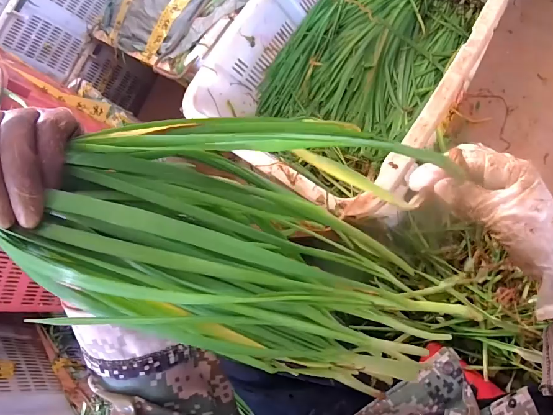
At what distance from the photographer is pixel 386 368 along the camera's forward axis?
266mm

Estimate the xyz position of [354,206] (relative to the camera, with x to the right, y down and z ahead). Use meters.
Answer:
(0.101, -0.002, 0.485)

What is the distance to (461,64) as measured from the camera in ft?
1.509

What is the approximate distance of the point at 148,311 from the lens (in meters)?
0.196

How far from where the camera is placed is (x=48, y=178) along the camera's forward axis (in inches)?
6.46

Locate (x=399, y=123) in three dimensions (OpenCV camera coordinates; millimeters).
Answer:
(222, -157, 663)

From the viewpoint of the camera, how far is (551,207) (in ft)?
0.768

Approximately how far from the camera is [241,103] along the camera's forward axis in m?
0.812

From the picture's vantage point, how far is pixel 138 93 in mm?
1424

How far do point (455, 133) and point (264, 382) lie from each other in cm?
43.4

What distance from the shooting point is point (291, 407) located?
39.5cm

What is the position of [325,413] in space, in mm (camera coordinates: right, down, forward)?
(58, 235, 392)

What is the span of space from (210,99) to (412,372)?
647 millimetres

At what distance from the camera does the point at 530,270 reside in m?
0.248
